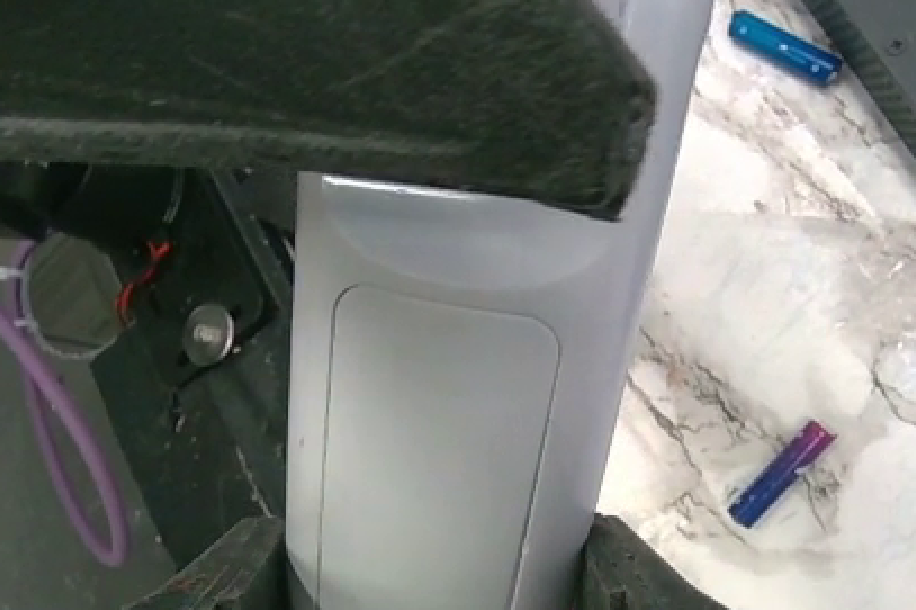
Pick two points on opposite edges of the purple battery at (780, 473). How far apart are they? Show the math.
True size ≈ 4.3 cm
Edge pixels: (735, 521), (823, 428)
Apparent size = √((823 − 735)² + (521 − 428)²) = 128 px
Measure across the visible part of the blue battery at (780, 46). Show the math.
True size ≈ 4.4 cm
Edge pixels: (729, 21), (835, 74)
Apparent size = √((835 − 729)² + (74 − 21)²) = 119 px
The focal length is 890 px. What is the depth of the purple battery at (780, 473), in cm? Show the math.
Depth = focal length × true size ÷ apparent size = 890 × 4.3 ÷ 128 = 29.9 cm
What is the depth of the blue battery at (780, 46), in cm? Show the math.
Depth = focal length × true size ÷ apparent size = 890 × 4.4 ÷ 119 = 32.9 cm
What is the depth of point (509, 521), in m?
0.114
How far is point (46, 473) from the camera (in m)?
0.468
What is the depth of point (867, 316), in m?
0.301
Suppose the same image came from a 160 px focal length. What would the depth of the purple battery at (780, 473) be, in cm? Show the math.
Depth = focal length × true size ÷ apparent size = 160 × 4.3 ÷ 128 = 5.4 cm
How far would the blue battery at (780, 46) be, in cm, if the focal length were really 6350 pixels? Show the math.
Depth = focal length × true size ÷ apparent size = 6350 × 4.4 ÷ 119 = 234.8 cm
